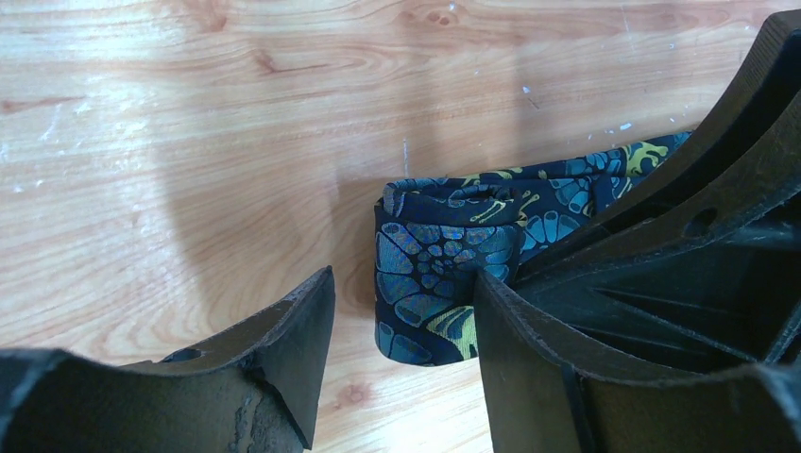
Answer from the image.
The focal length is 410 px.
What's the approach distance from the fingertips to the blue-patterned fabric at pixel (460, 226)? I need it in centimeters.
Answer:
Looks like 0.9 centimeters.
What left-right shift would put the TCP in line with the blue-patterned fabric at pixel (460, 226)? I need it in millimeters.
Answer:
For the blue-patterned fabric at pixel (460, 226): 19 millimeters to the right.
